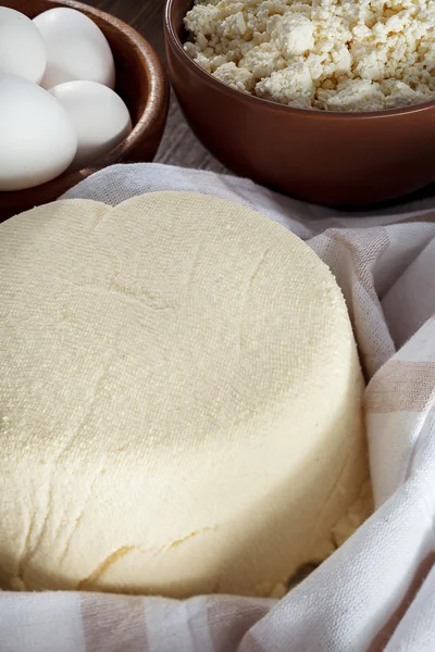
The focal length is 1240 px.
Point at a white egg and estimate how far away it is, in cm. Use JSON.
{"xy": [94, 118], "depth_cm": 71.7}
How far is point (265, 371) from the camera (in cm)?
56.1
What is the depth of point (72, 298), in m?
0.585
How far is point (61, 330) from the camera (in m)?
0.572
